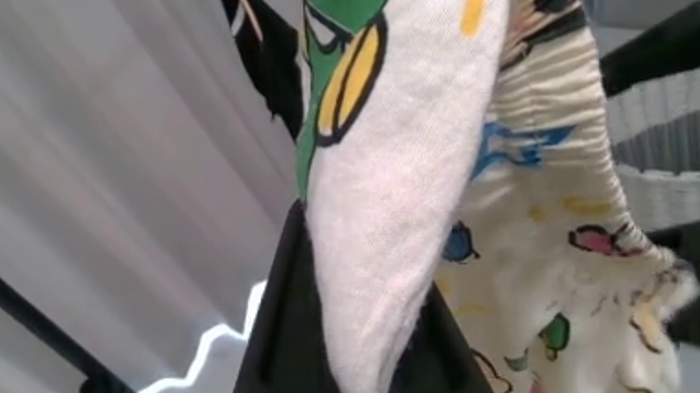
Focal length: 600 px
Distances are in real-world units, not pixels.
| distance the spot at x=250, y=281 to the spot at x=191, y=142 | 0.45 m |
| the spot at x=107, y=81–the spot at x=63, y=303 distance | 0.50 m |
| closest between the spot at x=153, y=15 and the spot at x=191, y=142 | the spot at x=153, y=15 |
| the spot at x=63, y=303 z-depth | 1.24 m |
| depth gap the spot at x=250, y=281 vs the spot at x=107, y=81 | 0.46 m |
